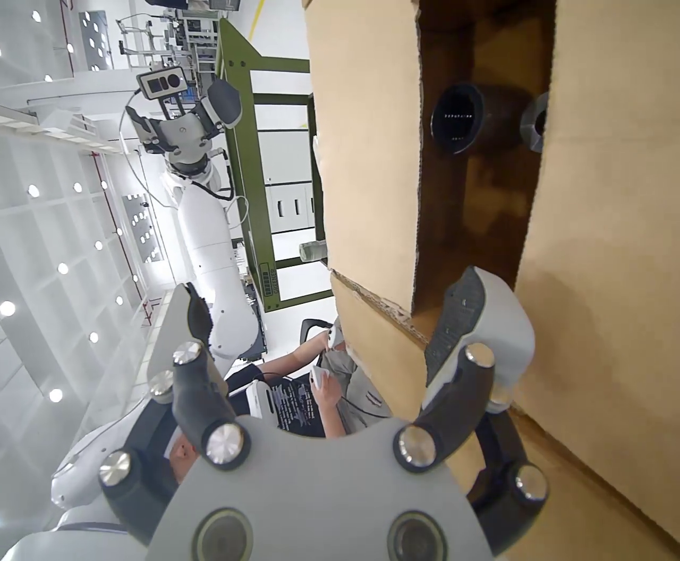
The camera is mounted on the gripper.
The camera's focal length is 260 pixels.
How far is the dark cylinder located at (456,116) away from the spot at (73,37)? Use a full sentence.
distance from the dark cylinder located at (456,116) to the spot at (73,37) is roughly 742.4 cm

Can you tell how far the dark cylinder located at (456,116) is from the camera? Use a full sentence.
Relative to the camera, the dark cylinder located at (456,116) sits at a depth of 20.3 cm.

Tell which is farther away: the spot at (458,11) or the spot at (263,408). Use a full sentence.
Seen from the camera, of the spot at (458,11) and the spot at (263,408) the further one is the spot at (263,408).

